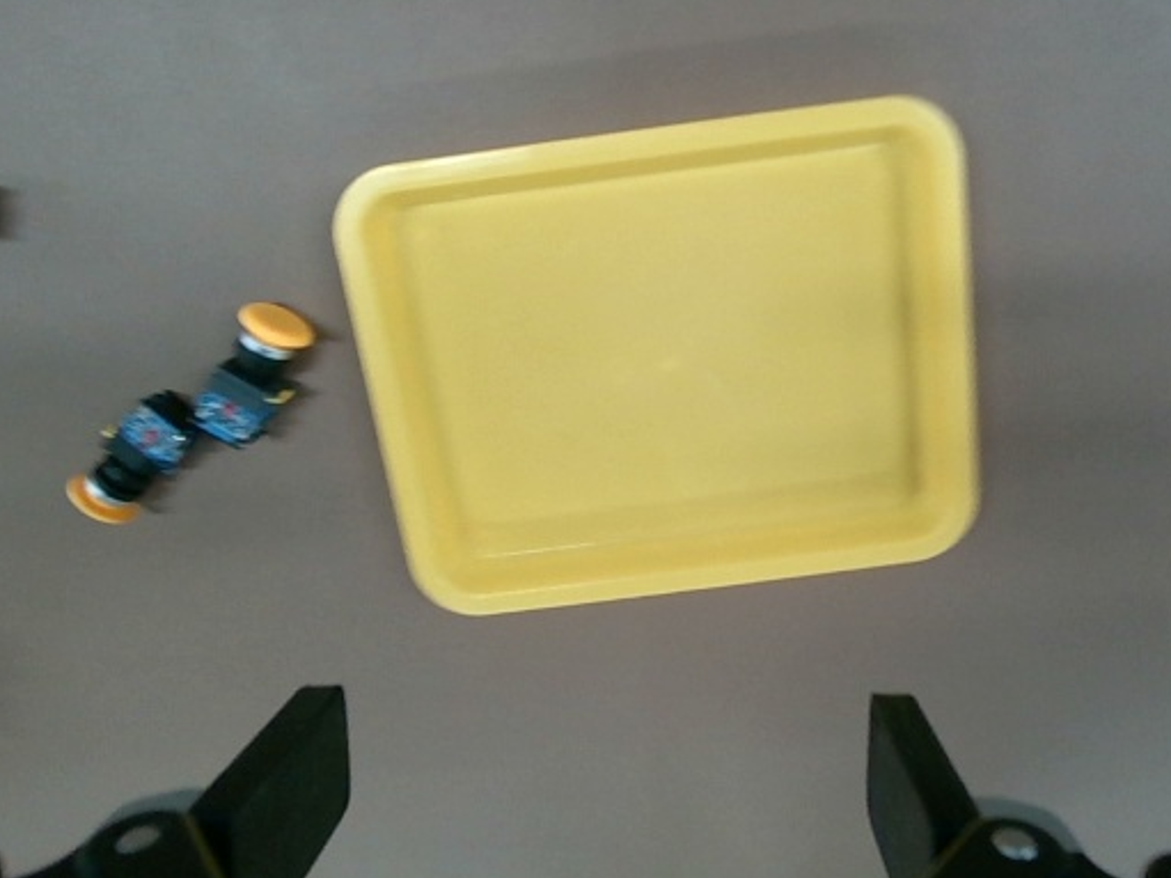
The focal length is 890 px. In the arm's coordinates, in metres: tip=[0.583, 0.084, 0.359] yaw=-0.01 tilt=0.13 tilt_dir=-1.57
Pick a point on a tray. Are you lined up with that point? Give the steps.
Tray: at (661, 379)
Going straight down, the gripper lands at: (651, 344)
Offset right in the image ~ 0.006 m
Offset up in the image ~ -0.022 m
Image right, in the arm's axes = (cos(yaw), sin(yaw)) = (cos(-0.01), sin(-0.01)) = (1.000, -0.010)
Image up, in the arm's axes = (-sin(yaw), cos(yaw)) = (0.010, 1.000)
Move = offset right * image right + offset up * image up = 0.006 * (1.000, -0.010) + (-0.022) * (0.010, 1.000) = (0.006, -0.022) m
Goal = tip + move = (0.583, 0.084) + (0.006, -0.022) = (0.589, 0.062) m
Distance to move = sqrt(0.006**2 + (-0.022)**2) = 0.023 m
Lined up (within 0.02 m)? 0.023 >= 0.02, so no
